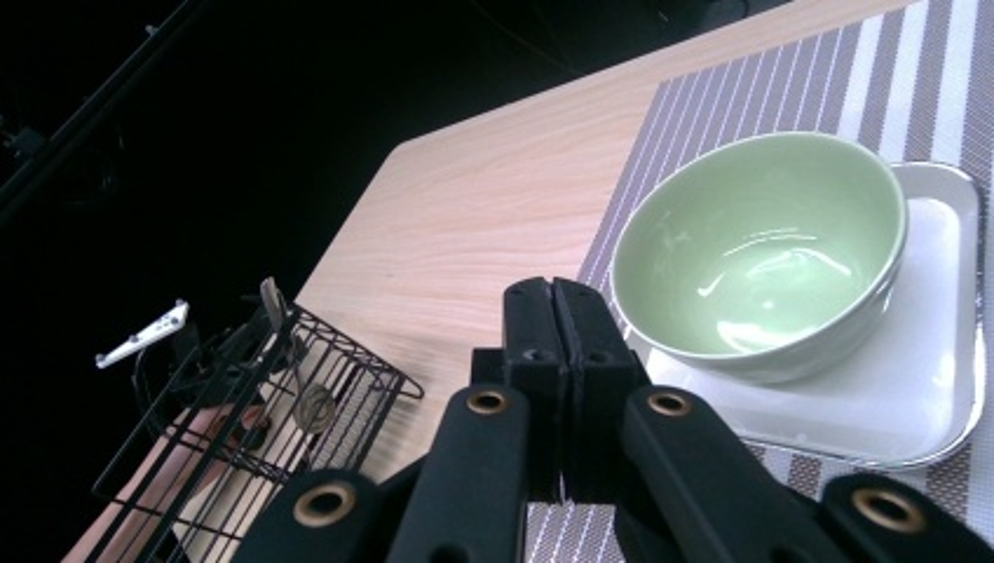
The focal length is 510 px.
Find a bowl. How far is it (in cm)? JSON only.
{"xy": [760, 245], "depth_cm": 27.1}
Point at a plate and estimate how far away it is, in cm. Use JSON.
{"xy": [882, 414], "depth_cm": 21.1}
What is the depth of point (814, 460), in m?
0.218
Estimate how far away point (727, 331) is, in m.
0.266
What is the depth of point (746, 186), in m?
0.261
